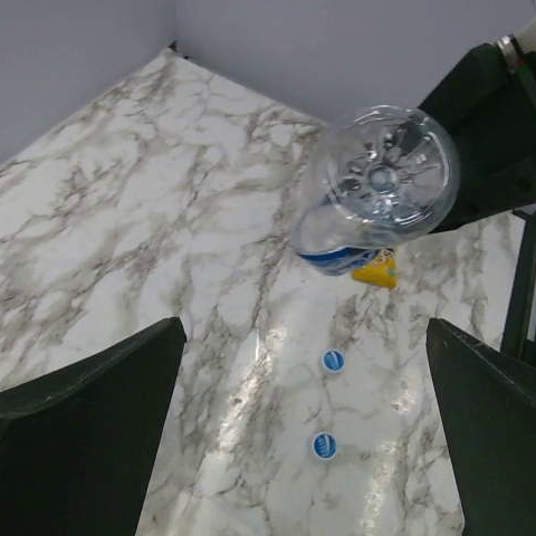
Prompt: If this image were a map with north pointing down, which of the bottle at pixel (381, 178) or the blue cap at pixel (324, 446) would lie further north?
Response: the blue cap

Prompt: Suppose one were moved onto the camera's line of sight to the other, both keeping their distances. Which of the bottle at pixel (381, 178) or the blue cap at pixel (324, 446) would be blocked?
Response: the blue cap

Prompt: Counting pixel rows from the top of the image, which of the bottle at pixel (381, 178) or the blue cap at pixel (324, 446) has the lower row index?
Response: the bottle

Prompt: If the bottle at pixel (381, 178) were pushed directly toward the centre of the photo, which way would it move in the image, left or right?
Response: left

